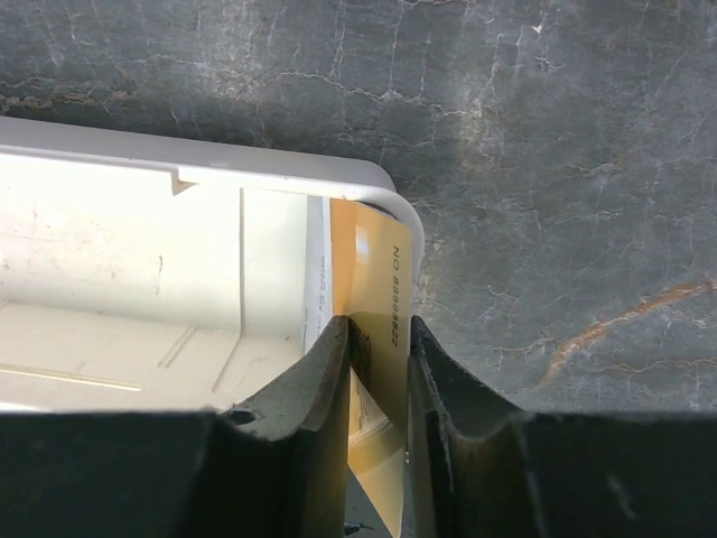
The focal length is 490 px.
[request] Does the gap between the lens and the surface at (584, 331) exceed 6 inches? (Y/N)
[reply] Y
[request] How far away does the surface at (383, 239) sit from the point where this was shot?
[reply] The camera is 12.1 centimetres from the surface at (383, 239).
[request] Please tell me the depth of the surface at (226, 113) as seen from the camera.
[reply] Estimated at 18.5 centimetres.
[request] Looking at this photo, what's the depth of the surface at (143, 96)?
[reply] Maybe 18.6 centimetres.
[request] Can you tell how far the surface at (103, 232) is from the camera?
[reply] Somewhere near 20.8 centimetres.
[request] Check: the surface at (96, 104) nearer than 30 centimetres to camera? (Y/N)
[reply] Y
